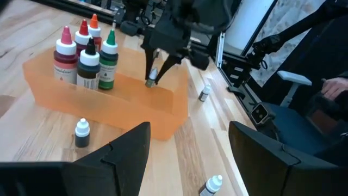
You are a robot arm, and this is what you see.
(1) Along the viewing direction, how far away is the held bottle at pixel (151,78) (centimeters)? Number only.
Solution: 39.0
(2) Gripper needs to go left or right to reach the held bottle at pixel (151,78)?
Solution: left
